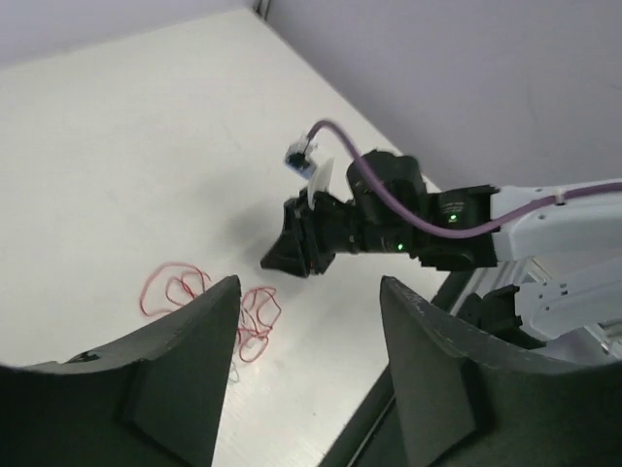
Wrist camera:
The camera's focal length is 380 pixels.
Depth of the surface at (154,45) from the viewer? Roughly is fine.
Somewhere near 66 cm.
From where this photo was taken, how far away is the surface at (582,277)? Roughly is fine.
It's 44 cm away.
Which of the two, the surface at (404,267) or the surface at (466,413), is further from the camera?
The surface at (404,267) is further.
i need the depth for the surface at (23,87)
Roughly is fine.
Looks like 54 cm.
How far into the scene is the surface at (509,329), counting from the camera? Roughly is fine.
About 49 cm from the camera.
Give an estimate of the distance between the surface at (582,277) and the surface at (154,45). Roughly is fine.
Roughly 74 cm.
